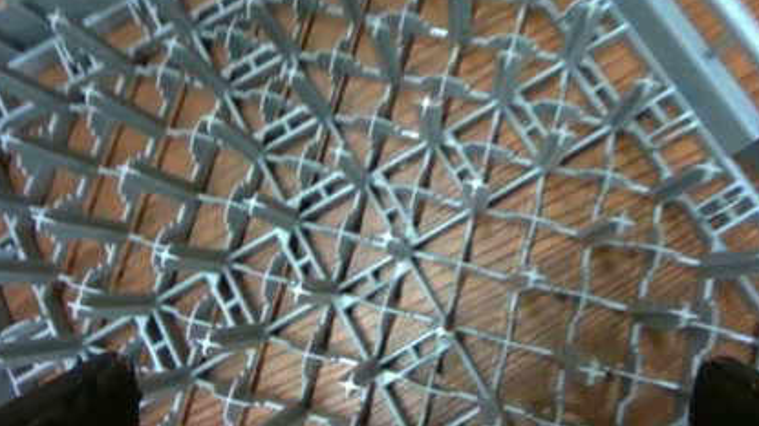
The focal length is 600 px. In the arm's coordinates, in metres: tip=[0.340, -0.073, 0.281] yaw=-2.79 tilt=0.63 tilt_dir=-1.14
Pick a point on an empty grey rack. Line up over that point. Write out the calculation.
Empty grey rack: at (438, 191)
Spot straight below the gripper: (440, 316)
Gap right in the image ≈ -0.002 m
Gap up in the image ≈ 0.079 m
Image right, in the arm's axes = (cos(yaw), sin(yaw)) = (cos(-2.79), sin(-2.79)) = (-0.939, -0.344)
Image up, in the arm's axes = (-sin(yaw), cos(yaw)) = (0.344, -0.939)
Move = gap right × image right + gap up × image up = -0.002 × (-0.939, -0.344) + 0.079 × (0.344, -0.939) = (0.029, -0.073) m
Target = tip + move = (0.340, -0.073) + (0.029, -0.073) = (0.369, -0.146) m
Length of the move = √(0.029² + (-0.073)²) = 0.079 m
Lined up before the move (within 0.02 m)? 0.079 ≥ 0.02, so no
